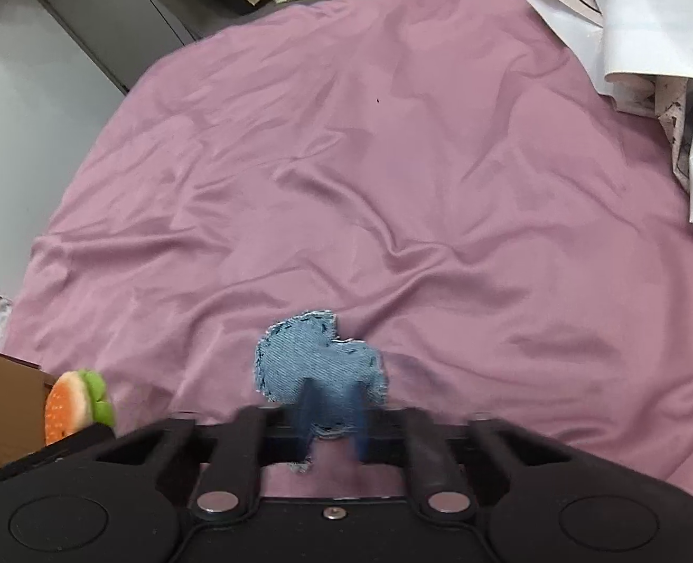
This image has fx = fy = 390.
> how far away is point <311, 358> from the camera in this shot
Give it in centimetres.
14.1
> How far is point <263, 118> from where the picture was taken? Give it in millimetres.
296
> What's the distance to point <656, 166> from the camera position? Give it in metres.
0.163
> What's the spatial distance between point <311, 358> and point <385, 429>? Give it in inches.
2.1
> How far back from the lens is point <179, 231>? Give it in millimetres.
267
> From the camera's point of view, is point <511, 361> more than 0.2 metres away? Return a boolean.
false
